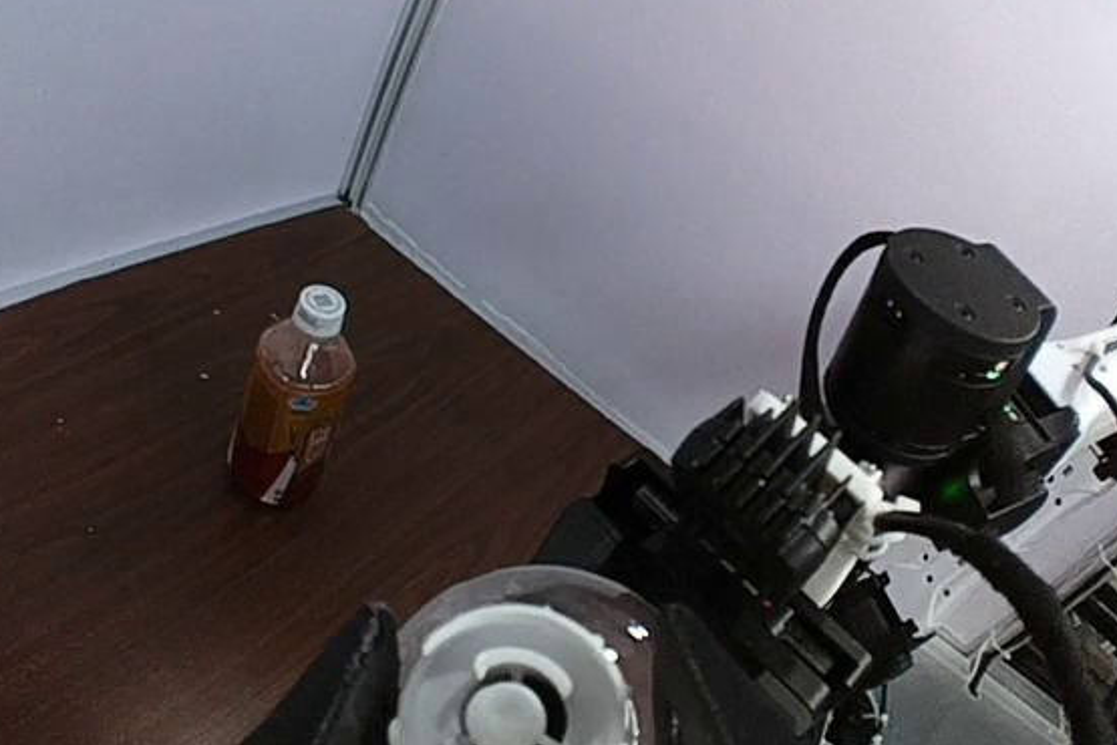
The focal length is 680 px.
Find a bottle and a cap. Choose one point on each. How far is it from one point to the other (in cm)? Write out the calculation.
Bottle: pixel (302, 377), depth ≈ 41.0 cm
Cap: pixel (321, 307), depth ≈ 40.2 cm
Gap across the image ≈ 4.7 cm
Depth gap = 41.0 - 40.2 = 0.8 cm
Distance = √(gap across the image² + depth gap²) = √(4.7² + 0.8²) = 4.8 cm
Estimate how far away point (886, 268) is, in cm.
18.3
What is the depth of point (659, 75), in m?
0.662
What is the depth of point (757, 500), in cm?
11.3
